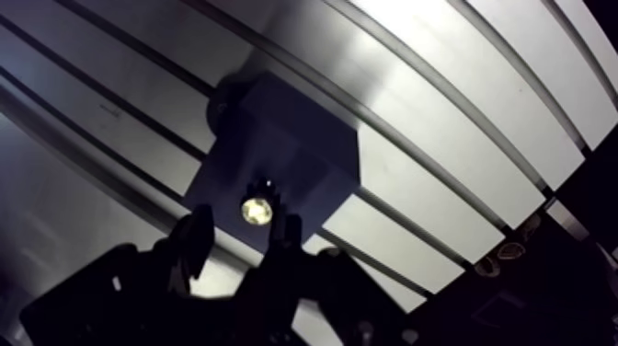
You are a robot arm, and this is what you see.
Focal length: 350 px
What is the distance between the camera and pixel (399,209) (inches)? Tell me briefly.
Maybe 10.6 inches.
Let me know whether pixel (405,241) is farther from the camera than 20 inches.
No
Pixel (408,111): how much farther than pixel (460,31) (inches)? Tell me briefly.
Something like 1.3 inches.
distance from camera to pixel (509,155) (inches)? Tell me briefly.
It's about 9.4 inches away.
How far off is pixel (408,111) from pixel (509,155) (inches)? Tell me briefly.
Around 3.6 inches.
Please give distance of pixel (51,128) from pixel (460,31). Measure in inches. Tell me briefly.
Just about 13.7 inches.
